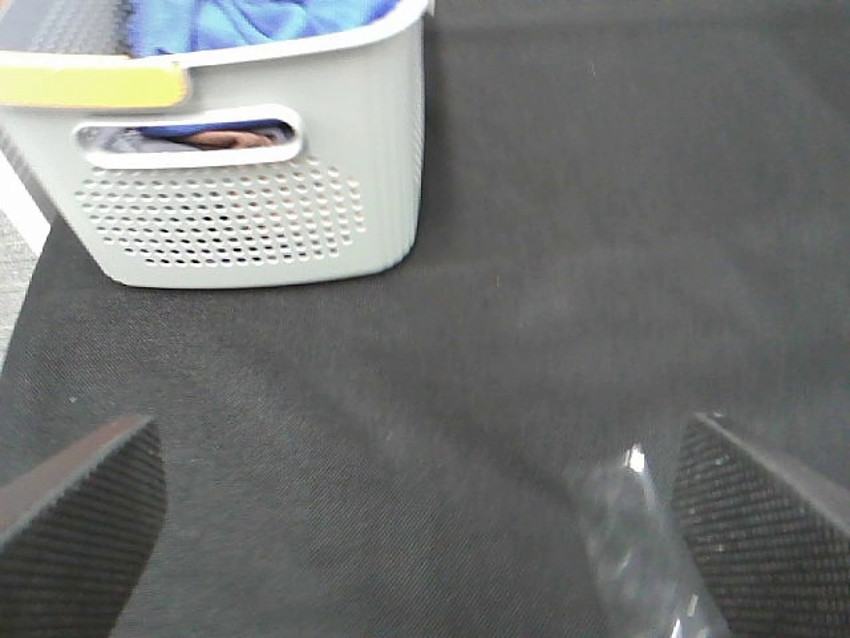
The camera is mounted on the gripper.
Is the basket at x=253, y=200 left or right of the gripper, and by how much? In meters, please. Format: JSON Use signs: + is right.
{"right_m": -0.098}
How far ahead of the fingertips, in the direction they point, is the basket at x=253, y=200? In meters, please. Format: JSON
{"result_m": 0.288}
